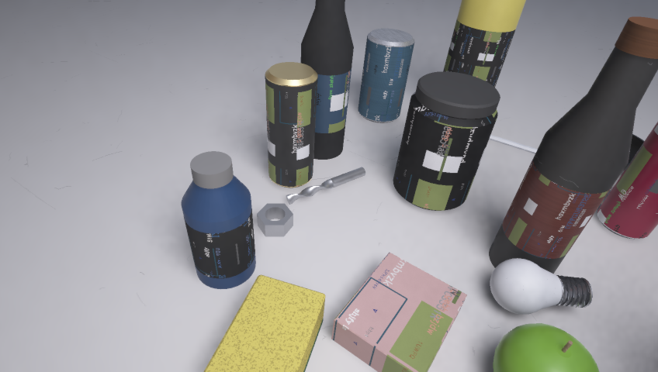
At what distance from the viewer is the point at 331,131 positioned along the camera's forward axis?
1.588 feet

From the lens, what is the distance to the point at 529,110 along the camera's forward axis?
0.66 m

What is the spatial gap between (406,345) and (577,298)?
6.23 inches

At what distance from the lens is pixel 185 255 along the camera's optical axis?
1.217 ft

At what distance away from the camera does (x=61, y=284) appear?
0.34 metres

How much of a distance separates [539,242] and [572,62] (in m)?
0.71

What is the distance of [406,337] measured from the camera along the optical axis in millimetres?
288

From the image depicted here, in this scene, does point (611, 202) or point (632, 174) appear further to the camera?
point (611, 202)

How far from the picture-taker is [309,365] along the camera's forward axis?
29.7cm

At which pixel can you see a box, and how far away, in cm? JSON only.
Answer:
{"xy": [398, 318], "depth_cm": 30.0}

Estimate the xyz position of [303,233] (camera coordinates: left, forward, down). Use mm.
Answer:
(26, 403, 49)

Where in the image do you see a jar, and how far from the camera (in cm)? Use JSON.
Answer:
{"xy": [445, 139], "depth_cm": 38.1}

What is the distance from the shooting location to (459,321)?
13.20 inches

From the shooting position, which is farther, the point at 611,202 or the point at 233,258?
the point at 611,202

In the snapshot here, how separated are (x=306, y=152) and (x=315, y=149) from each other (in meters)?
0.07

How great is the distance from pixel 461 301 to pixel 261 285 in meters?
0.16

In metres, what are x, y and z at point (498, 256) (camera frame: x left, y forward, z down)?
(-0.163, 0.377, 0.068)

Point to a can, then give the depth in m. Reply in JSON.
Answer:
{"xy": [385, 74], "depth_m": 0.542}

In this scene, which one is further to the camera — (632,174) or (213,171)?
(632,174)

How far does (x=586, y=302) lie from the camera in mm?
327

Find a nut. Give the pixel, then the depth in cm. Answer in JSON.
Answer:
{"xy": [275, 214], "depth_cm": 41.3}
